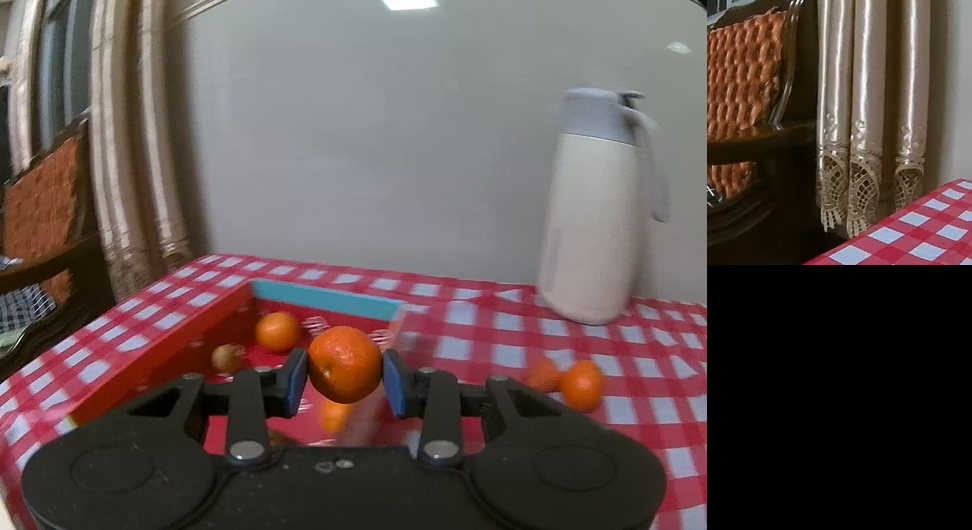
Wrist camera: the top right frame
> Which of the spot at <769, 84> and the spot at <833, 87> is at the greater distance from the camera? Tell me briefly.
the spot at <769, 84>
> Camera-to-spot at <770, 242> range? Tell me briefly.
Around 68.9 cm.
> How far is the spot at <788, 137> from me, looking through this camera? Tell me briefly.
The depth is 67.2 cm.
> Quick check: how far is the spot at <710, 200> from the spot at <769, 84>? Tell me briefly.
My estimate is 30.1 cm.
> What is the distance between the camera and the spot at <710, 200>? Tell me briefly.
Close to 73.4 cm.
> How far is the spot at <782, 144> from where the picture was taken? Tell me briefly.
The spot at <782, 144> sits about 66.4 cm away.
